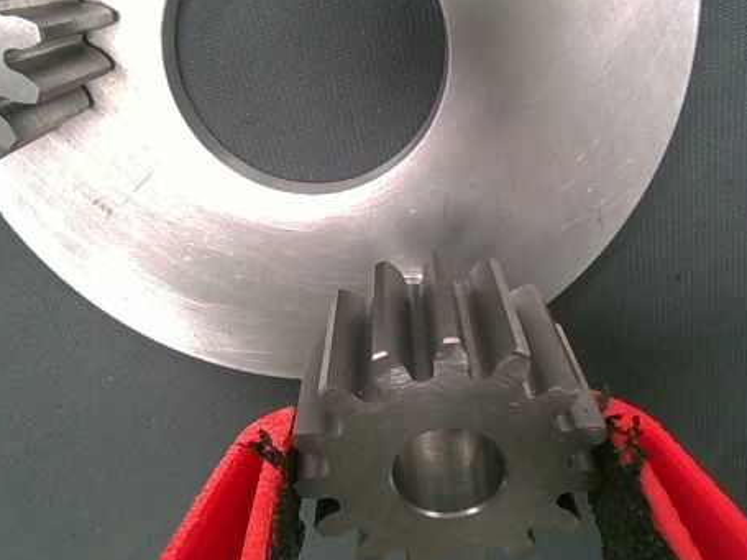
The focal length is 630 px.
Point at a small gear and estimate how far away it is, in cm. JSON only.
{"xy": [434, 454], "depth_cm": 9.0}
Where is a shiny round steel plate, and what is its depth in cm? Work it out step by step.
Position in the image: (219, 258)
Opposite edges: (76, 119), (677, 119)
Apparent span = 677 − 76 = 601 px
Physical span ≈ 11.1 cm
Depth = focal length × physical span ÷ apparent span = 630 × 11.1 ÷ 601 = 11.6 cm
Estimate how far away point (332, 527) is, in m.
0.086
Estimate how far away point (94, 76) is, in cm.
10.4
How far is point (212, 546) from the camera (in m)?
0.070
